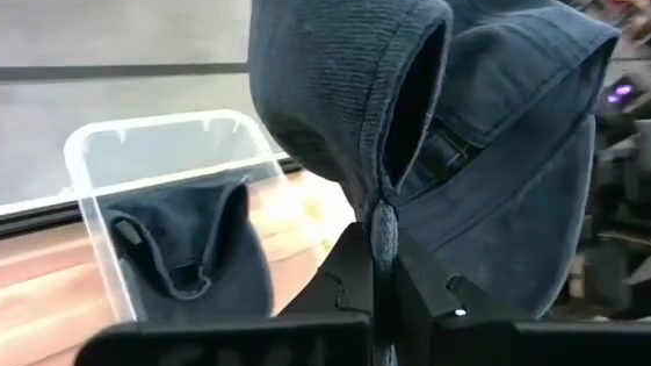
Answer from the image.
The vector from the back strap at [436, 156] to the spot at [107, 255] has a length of 286 mm.
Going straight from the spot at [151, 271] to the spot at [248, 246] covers 103 mm.
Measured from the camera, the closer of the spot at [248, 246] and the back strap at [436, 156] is the back strap at [436, 156].
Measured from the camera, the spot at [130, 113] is 1578 mm away.
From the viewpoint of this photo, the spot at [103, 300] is 418 mm away.
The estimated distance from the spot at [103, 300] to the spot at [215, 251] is 124 mm.
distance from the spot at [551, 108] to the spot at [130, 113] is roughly 1702 mm
